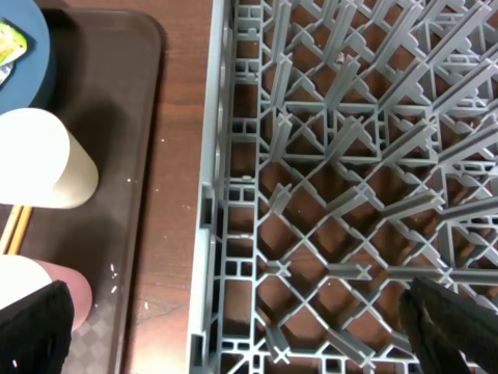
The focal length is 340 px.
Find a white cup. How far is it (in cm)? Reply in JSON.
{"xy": [31, 165], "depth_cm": 24.9}
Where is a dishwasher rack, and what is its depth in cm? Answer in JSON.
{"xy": [384, 177], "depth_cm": 32.4}
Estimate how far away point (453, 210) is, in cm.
29.1
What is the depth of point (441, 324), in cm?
7.4
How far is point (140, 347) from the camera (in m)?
0.299
